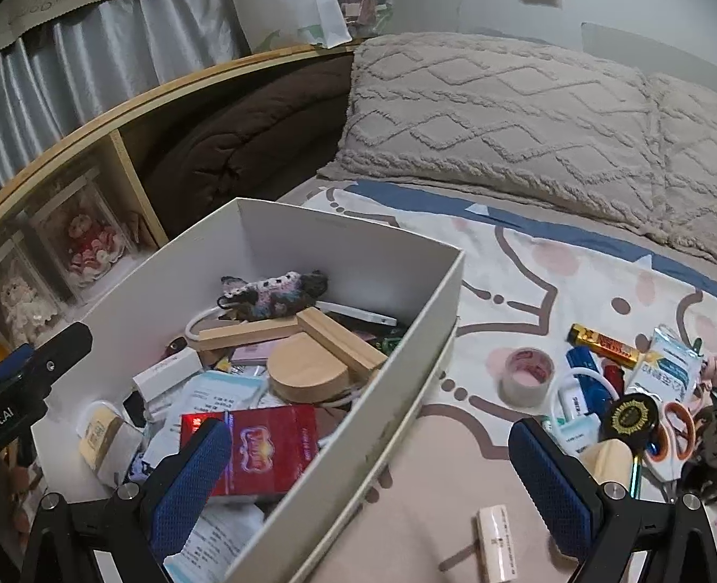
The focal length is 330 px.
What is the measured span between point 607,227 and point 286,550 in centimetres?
58.1

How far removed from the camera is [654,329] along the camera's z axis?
235 millimetres

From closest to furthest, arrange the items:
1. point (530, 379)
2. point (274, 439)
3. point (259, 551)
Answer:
point (259, 551) < point (274, 439) < point (530, 379)

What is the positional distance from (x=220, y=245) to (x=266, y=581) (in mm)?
319

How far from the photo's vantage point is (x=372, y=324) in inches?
11.41

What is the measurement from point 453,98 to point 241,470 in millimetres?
635

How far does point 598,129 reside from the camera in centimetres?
40.9

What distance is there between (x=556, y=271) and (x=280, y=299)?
30.1 cm

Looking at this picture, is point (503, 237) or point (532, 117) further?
point (532, 117)

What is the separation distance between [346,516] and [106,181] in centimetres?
64.9

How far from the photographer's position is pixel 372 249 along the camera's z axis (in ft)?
0.90

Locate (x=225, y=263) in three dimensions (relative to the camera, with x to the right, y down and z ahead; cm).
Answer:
(-15.2, -3.5, 35.3)

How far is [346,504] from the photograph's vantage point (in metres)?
0.17

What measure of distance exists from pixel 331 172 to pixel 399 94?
21.7 cm

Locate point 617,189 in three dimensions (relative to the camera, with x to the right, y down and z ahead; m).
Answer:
(0.426, -0.186, 0.405)

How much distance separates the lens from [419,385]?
219mm

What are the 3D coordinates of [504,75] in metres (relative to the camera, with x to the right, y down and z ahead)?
(0.261, -0.412, 0.472)

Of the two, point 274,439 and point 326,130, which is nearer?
point 274,439

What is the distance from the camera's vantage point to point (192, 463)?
0.07 m

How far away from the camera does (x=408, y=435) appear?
240 mm

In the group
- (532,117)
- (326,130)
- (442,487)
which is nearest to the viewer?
(442,487)

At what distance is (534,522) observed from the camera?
15.8 cm

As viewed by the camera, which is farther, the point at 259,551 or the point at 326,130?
the point at 326,130
